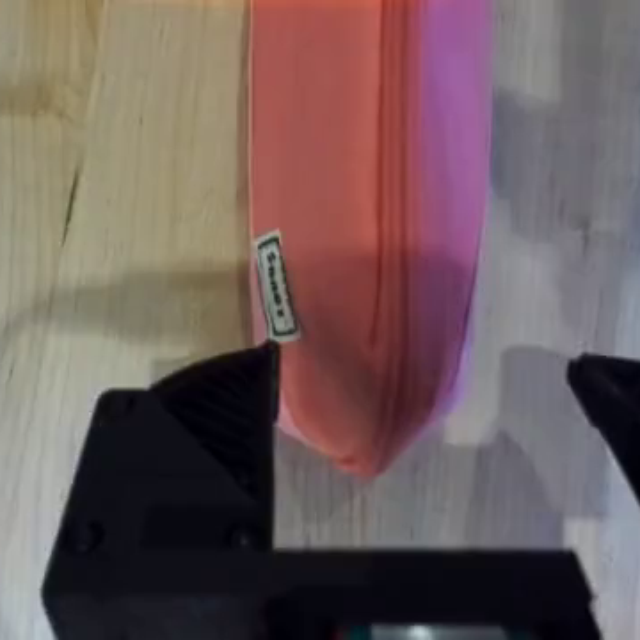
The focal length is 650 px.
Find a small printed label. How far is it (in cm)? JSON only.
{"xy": [272, 278], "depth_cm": 21.3}
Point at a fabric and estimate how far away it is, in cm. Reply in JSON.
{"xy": [370, 70], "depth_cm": 19.1}
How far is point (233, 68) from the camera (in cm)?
26.8
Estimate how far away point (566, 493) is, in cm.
25.7
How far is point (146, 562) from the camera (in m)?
0.097
